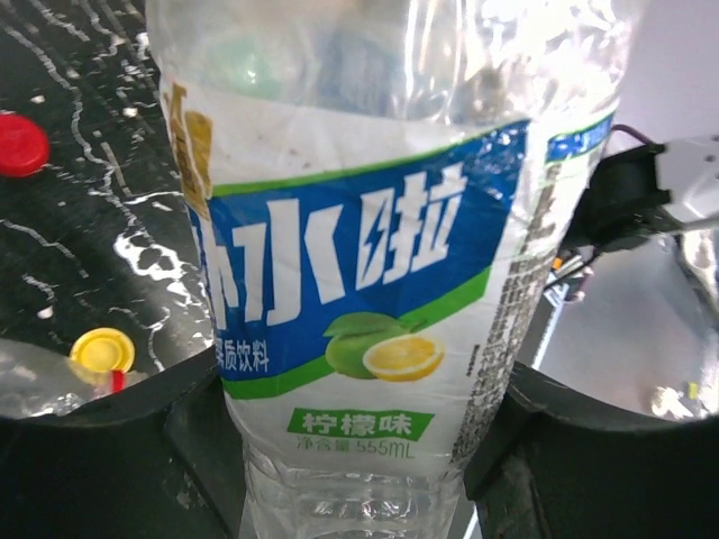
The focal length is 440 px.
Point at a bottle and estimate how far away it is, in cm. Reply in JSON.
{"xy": [388, 160], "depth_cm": 5.5}
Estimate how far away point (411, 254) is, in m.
0.063
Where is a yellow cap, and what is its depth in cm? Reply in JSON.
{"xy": [103, 350], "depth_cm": 25.0}
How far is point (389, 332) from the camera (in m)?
0.071
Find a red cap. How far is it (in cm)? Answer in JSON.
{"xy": [24, 140], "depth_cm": 23.9}
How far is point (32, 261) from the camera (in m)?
0.241
